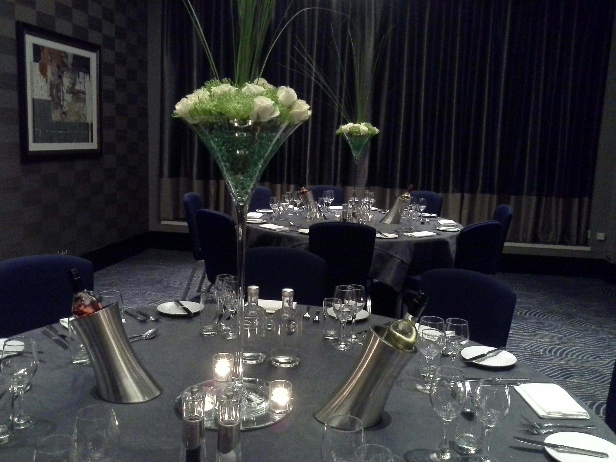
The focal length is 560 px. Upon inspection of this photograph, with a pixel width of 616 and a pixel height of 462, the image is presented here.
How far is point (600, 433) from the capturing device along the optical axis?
127cm

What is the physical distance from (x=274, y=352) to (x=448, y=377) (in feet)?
1.75

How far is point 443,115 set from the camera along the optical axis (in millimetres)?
5883

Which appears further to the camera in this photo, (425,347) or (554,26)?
(554,26)

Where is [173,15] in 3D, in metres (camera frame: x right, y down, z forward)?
(-1.49, -2.39, 6.15)

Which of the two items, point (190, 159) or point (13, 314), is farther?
point (190, 159)

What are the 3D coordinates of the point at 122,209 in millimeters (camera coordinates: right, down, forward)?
(-2002, -230, 5996)

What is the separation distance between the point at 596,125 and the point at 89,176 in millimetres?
5061

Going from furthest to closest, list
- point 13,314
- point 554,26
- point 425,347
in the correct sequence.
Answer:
1. point 554,26
2. point 13,314
3. point 425,347

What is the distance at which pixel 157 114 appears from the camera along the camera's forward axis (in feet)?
21.0

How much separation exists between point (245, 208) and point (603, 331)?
12.3ft

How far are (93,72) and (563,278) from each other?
5094 millimetres

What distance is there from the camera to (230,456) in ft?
3.34

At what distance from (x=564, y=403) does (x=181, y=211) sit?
5.60 meters

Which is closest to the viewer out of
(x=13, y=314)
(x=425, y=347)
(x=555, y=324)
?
(x=425, y=347)

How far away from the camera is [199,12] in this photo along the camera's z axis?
19.9ft

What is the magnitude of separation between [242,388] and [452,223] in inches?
123

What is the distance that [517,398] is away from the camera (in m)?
1.42

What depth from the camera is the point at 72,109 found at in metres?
4.95

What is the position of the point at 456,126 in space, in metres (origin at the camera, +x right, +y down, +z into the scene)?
(1.57, -1.10, 5.87)

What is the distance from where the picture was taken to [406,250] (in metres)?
3.46

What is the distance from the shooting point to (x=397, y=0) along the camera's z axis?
18.9 ft

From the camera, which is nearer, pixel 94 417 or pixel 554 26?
pixel 94 417
